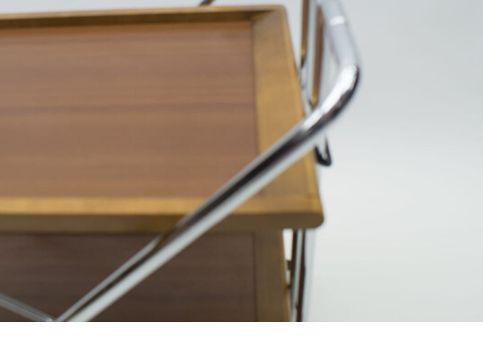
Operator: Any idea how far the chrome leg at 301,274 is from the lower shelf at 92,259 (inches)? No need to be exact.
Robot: around 11 in
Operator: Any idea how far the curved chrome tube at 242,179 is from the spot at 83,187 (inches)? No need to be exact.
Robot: around 8 in
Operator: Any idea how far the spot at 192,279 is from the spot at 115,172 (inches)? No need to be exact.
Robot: around 11 in
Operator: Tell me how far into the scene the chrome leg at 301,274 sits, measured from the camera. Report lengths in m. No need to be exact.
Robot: around 1.17 m
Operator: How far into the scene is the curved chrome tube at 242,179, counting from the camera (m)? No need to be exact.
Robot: around 0.84 m
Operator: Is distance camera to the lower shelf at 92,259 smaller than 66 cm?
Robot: nope
